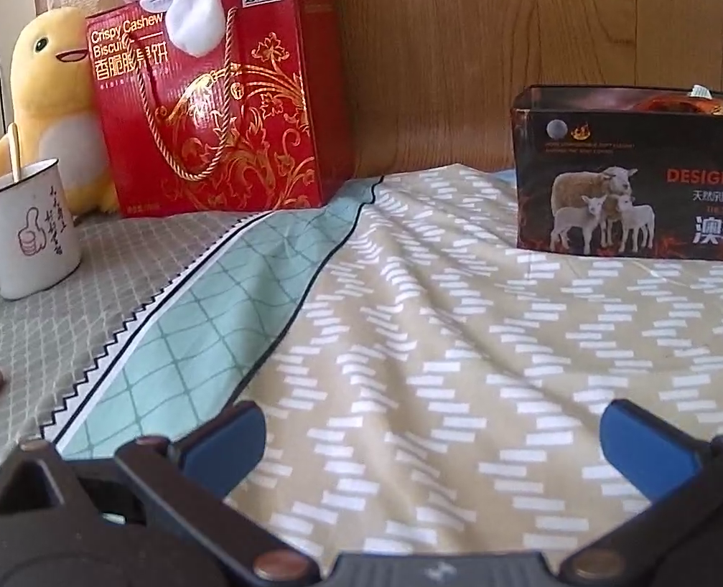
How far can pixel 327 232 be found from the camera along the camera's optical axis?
35.8 centimetres

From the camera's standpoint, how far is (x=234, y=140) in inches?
16.25

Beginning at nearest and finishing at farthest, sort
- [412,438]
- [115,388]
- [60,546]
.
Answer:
[60,546] → [412,438] → [115,388]

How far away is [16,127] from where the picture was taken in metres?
0.386

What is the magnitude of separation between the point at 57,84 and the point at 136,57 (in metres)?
0.086

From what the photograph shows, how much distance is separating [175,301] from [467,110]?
31.7 centimetres

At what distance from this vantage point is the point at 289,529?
0.157 m

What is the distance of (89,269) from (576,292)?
0.335 m

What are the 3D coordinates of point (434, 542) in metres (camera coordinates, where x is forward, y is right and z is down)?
(0.143, 0.019, 0.073)

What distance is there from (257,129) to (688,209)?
314mm

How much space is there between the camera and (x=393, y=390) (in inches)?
8.10

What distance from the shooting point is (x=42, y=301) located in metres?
0.331

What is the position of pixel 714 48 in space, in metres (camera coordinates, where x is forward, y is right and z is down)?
(0.366, 0.310, -0.224)

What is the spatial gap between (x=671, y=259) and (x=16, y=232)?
0.434 metres

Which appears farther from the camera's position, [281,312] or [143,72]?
[143,72]

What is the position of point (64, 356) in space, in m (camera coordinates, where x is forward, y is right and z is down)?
(0.261, -0.165, 0.035)

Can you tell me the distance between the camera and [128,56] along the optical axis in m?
0.392

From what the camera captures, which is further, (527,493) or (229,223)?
(229,223)

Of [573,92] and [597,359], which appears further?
[573,92]

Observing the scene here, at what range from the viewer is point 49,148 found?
428 millimetres

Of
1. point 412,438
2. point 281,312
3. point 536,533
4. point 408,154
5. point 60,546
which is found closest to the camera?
point 60,546

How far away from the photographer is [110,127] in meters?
0.431

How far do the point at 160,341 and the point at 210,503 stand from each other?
0.192m
